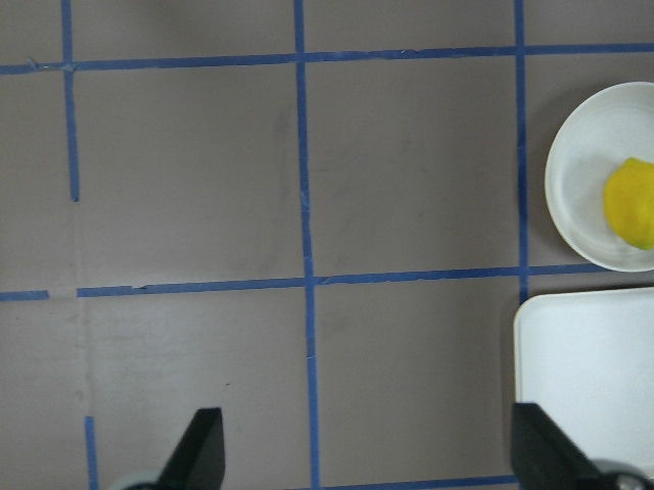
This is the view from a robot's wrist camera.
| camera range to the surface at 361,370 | 53.0 cm |
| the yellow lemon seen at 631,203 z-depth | 47.5 cm |
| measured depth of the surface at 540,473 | 12.6 cm |
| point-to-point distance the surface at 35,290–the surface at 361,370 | 36.5 cm |
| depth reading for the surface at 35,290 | 51.3 cm |
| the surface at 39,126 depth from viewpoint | 50.2 cm |
